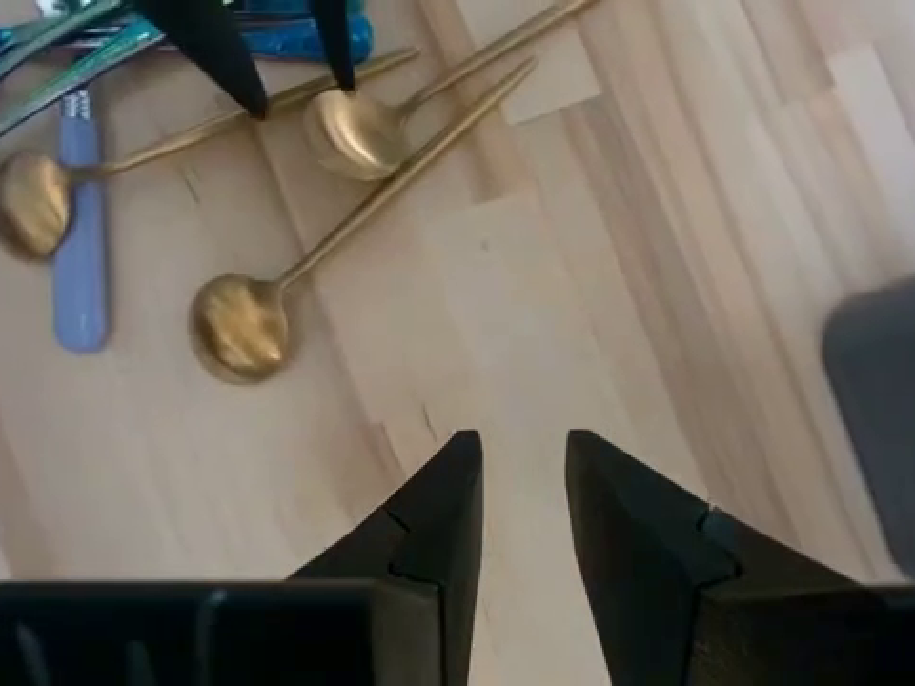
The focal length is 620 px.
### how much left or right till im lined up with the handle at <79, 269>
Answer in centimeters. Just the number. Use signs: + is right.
-15.6

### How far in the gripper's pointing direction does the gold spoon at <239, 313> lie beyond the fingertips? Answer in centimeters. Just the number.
11.9

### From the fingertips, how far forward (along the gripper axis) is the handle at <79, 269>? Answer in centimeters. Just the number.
12.5

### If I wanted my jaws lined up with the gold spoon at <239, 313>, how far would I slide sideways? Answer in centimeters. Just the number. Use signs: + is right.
-9.7

